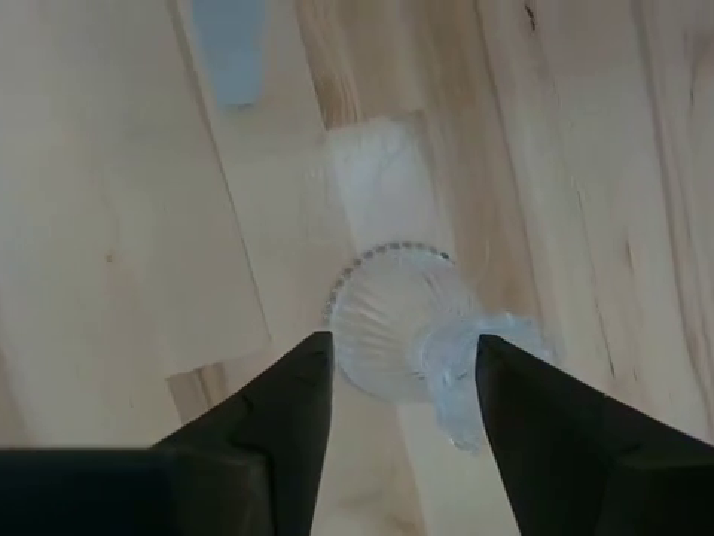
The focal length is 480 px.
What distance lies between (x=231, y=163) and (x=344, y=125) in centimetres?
4.7

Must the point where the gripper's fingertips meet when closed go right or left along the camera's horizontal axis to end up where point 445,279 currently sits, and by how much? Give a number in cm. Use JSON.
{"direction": "right", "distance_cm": 2.7}

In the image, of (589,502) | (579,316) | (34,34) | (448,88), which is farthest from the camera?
(579,316)

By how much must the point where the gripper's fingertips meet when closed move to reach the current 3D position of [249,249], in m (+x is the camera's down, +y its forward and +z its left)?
(-0.027, 0.082, 0.054)

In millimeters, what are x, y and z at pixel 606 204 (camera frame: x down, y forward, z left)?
(-29, 222, -115)

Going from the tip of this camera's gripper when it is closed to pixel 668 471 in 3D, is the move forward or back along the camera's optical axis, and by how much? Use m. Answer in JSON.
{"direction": "back", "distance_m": 0.062}

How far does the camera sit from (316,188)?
19.4 centimetres

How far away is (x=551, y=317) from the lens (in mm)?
222

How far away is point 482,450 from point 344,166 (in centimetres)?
14.2

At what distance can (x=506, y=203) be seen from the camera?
0.211 metres

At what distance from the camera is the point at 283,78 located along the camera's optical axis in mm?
187

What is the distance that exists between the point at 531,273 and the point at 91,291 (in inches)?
7.17

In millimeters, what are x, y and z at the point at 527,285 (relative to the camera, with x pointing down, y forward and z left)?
(8, 217, -77)

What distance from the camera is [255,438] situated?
0.197ft

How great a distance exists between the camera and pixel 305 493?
7.9cm

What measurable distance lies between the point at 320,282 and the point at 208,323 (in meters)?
0.047

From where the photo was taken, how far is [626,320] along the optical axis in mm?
230

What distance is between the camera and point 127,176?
0.586ft

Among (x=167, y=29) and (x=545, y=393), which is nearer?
(x=545, y=393)

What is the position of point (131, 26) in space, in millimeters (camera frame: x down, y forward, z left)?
(-87, 174, 81)

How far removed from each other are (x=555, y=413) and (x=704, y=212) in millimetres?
223

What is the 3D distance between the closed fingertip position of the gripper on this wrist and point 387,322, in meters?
0.096

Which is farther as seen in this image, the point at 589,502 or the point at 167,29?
the point at 167,29

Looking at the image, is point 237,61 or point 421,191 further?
point 421,191

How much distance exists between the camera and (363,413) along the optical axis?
0.677ft

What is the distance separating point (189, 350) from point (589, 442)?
161 mm

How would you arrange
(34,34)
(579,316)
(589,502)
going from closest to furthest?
(589,502)
(34,34)
(579,316)
